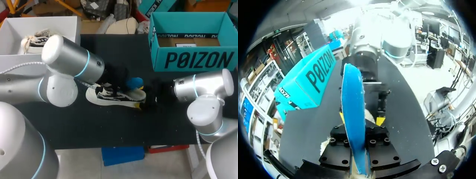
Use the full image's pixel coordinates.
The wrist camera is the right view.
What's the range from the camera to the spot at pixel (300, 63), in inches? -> Estimated at 18.5 inches.
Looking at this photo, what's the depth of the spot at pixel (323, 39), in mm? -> It's about 1225 millimetres away.
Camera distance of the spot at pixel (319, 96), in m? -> It's about 0.307 metres away.
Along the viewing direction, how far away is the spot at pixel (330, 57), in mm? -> Its depth is about 466 millimetres.
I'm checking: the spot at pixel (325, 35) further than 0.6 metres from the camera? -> yes
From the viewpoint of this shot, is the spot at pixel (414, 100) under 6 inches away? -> no
